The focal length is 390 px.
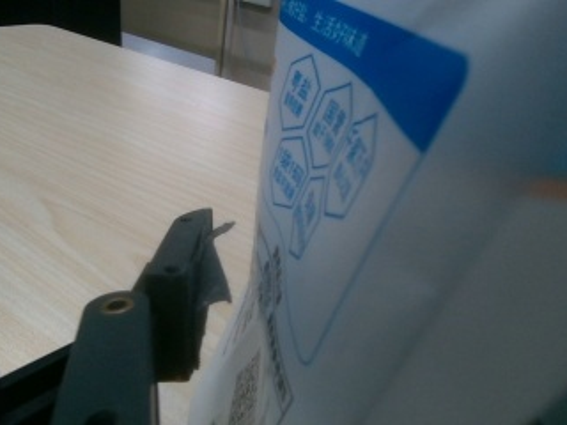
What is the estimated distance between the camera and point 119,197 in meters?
0.267

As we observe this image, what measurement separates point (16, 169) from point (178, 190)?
0.125 meters

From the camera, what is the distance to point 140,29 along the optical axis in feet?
5.806

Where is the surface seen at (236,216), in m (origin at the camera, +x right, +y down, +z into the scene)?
(-0.033, 0.003, 0.268)

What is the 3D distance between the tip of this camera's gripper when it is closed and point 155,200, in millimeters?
183

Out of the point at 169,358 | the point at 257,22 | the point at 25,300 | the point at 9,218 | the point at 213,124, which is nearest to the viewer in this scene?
the point at 169,358

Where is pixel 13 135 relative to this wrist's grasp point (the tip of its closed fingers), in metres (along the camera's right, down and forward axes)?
(-0.236, -0.076, 0.203)

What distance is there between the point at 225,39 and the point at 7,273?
1.649 m

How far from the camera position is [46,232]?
0.740ft

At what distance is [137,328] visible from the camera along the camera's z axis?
71 mm

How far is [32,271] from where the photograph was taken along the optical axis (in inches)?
7.86

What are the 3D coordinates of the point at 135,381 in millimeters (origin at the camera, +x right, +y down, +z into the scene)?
(-24, 27, 59)

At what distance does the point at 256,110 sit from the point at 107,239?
0.843 feet

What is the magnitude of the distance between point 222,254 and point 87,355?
0.172 meters

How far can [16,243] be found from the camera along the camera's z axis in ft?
0.707

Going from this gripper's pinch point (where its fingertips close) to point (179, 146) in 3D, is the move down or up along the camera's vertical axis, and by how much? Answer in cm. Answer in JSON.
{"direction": "up", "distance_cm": 6.9}

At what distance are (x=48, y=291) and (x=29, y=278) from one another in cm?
1.5

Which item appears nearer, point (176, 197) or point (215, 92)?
point (176, 197)

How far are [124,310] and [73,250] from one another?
0.556 ft

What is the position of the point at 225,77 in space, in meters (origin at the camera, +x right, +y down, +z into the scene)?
(-0.266, -0.619, 1.742)

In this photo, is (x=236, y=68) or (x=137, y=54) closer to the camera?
(x=137, y=54)

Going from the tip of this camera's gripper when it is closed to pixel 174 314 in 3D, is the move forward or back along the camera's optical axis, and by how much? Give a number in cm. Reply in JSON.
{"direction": "back", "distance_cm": 2.9}

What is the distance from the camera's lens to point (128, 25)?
178.0 cm

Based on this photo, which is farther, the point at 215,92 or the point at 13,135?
the point at 215,92

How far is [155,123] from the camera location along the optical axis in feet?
1.227

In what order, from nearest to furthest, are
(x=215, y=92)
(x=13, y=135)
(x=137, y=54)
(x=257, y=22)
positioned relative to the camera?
(x=13, y=135), (x=215, y=92), (x=137, y=54), (x=257, y=22)

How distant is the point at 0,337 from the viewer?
166 mm
